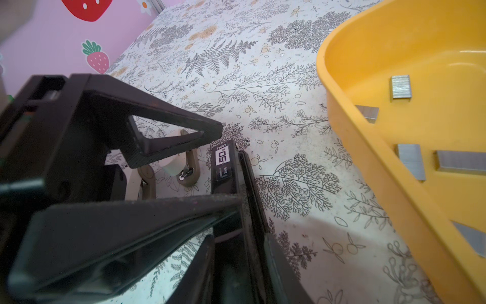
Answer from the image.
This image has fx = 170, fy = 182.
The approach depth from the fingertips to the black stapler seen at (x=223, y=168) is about 5 cm.
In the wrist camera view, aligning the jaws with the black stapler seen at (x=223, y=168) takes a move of 1 cm left and 1 cm up.
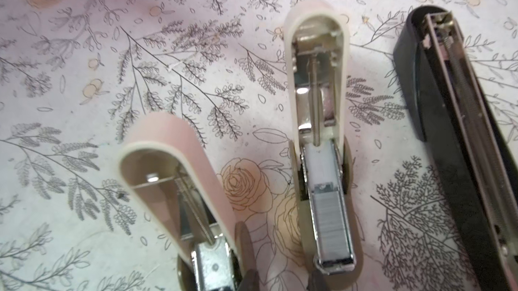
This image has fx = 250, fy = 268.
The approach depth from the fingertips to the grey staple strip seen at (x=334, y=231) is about 2 cm.
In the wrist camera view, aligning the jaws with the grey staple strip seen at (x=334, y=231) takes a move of 2 cm right and 1 cm up.
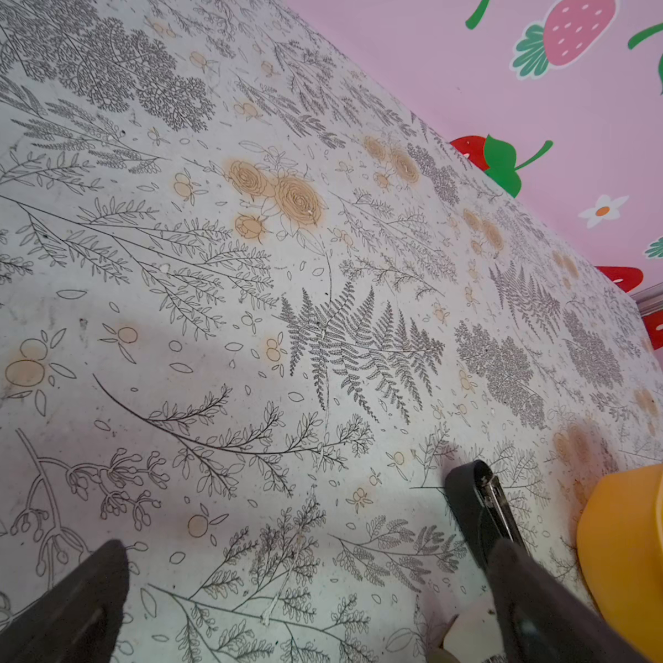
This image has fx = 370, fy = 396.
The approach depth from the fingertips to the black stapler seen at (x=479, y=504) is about 11 cm.
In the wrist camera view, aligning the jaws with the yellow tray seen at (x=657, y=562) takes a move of 25 cm right and 16 cm down.
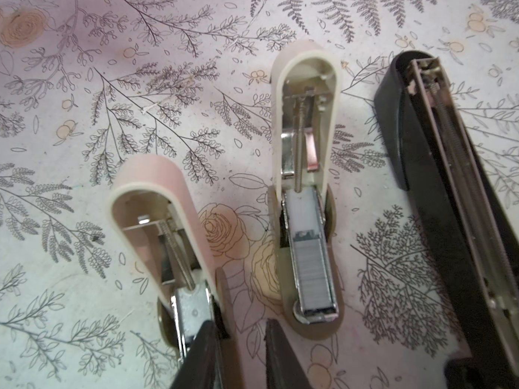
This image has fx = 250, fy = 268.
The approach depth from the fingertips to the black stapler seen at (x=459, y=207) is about 3 cm.
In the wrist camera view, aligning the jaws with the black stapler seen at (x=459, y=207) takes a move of 9 cm right and 4 cm up.
